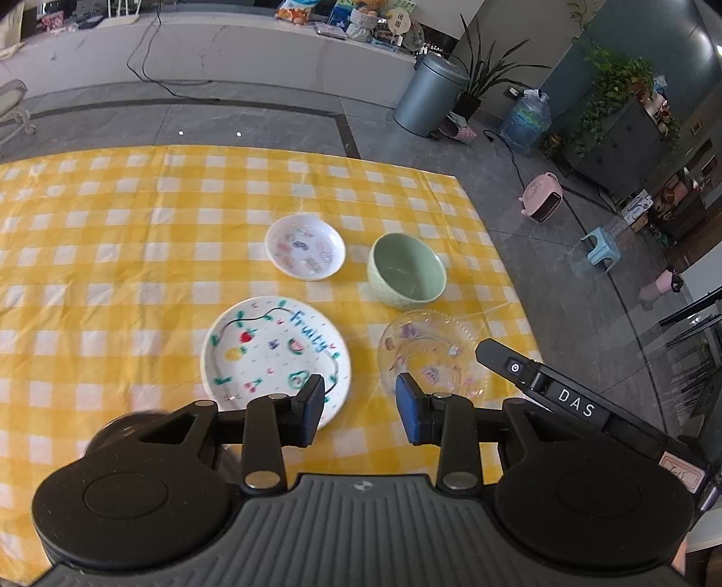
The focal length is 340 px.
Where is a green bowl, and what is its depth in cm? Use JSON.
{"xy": [406, 271], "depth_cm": 42.7}
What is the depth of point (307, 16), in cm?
117.2
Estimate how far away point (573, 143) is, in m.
2.062
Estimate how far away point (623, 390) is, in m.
1.210
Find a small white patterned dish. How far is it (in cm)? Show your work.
Position in the image: (305, 246)
Edges: (272, 223), (337, 272)
Apparent size = √((337 - 272)² + (272 - 223)²) = 81 px
Real size ≈ 10.0 cm
Distance = focal length × real size / apparent size = 340 × 10.0 / 81 = 42.0 cm
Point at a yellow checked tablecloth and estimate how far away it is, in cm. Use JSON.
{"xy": [113, 253], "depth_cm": 30.5}
